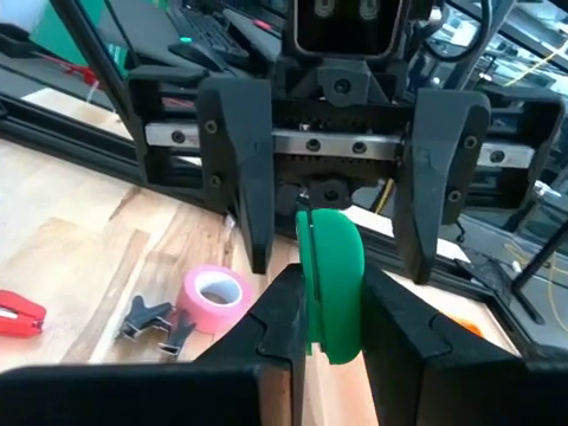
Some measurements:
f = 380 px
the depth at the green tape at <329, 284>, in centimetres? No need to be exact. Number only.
9

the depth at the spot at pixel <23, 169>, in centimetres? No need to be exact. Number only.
40

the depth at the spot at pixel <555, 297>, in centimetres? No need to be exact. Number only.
319

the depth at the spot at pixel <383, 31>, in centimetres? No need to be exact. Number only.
16

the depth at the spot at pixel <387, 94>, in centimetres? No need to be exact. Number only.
17

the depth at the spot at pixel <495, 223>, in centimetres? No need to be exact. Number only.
404

